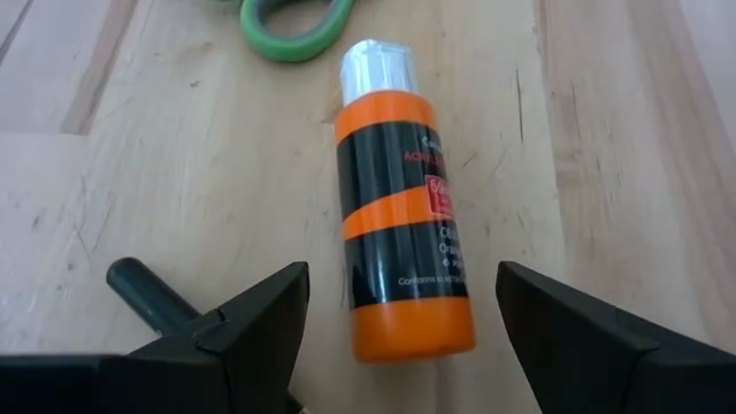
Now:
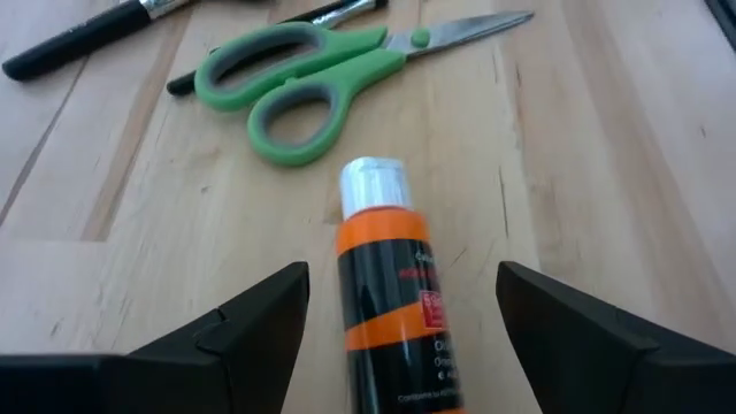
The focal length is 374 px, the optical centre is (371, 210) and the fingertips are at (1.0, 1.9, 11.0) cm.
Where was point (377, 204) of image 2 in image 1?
[382, 88]
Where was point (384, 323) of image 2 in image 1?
[387, 206]
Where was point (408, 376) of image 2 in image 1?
[410, 260]
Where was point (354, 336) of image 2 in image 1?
[354, 220]
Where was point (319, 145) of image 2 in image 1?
[320, 39]
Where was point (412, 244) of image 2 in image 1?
[418, 128]
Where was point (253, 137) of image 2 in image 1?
[246, 26]
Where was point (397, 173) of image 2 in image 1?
[404, 57]
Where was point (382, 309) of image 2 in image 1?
[384, 192]
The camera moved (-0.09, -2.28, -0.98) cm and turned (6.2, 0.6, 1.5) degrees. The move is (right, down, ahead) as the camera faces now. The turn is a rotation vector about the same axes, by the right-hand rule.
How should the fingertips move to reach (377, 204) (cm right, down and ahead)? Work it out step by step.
Match in image 1: (382, 88)
Lens distortion: small
With the camera's turn undone = (382, 88) rotated by (-6.2, -0.6, -1.5) degrees = (375, 131)
Disparity in y = 131 − 204 = -73 px
Pixels from centre = 131 − 210 = -79 px
Depth = (focal length × move down − pixels from centre × move ahead) ÷ disparity = (374 × (-2.28) − (-79) × (-0.98)) ÷ (-73) = (-852.72 − 77.42) ÷ (-73) = -930.14 ÷ (-73) = 12.7 cm
Right of the camera = (x − centre x) × depth ÷ focal length = (377 − 371) × 12.7 ÷ 374 = 0.2 cm
Down from the camera = (y − centre y) × depth ÷ focal length = (204 − 210) × 12.7 ÷ 374 = -0.2 cm
From the fingertips = (right, down, depth) − fingertips = (0.2, -0.2, 12.7) − (1.0, 1.9, 11.0) = (-0.8, -2.1, 1.7) cm
Is that point where the fingertips would close? no
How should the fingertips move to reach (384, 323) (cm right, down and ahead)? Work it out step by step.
Match in image 1: (387, 206)
Lens distortion: small
With the camera's turn undone = (387, 206) rotated by (-6.2, -0.6, -1.5) degrees = (384, 246)
Disparity in y = 246 − 323 = -77 px
Pixels from centre = 246 − 210 = 36 px
Depth = (focal length × move down − pixels from centre × move ahead) ÷ disparity = (374 × (-2.28) − 36 × (-0.98)) ÷ (-77) = (-852.72 − (-35.28)) ÷ (-77) = -817.44 ÷ (-77) = 10.6 cm
Right of the camera = (x − centre x) × depth ÷ focal length = (384 − 371) × 10.6 ÷ 374 = 0.4 cm
Down from the camera = (y − centre y) × depth ÷ focal length = (323 − 210) × 10.6 ÷ 374 = 3.2 cm
From the fingertips = (right, down, depth) − fingertips = (0.4, 3.2, 10.6) − (1.0, 1.9, 11.0) = (-0.6, 1.3, -0.4) cm
Is that point where the fingertips would close? maybe
